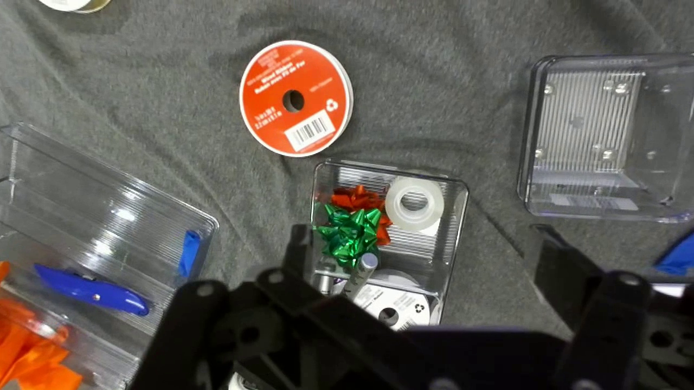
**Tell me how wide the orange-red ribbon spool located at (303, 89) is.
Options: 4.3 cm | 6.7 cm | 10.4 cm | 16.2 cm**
10.4 cm

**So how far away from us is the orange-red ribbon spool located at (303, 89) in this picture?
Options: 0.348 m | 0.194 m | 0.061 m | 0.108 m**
0.348 m

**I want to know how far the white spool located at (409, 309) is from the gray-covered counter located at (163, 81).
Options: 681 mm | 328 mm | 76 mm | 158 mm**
328 mm

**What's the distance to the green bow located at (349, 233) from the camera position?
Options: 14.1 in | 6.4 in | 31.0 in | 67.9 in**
14.1 in

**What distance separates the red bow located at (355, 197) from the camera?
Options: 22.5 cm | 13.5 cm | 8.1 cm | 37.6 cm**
37.6 cm

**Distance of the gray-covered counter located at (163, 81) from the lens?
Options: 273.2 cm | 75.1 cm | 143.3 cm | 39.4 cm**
39.4 cm

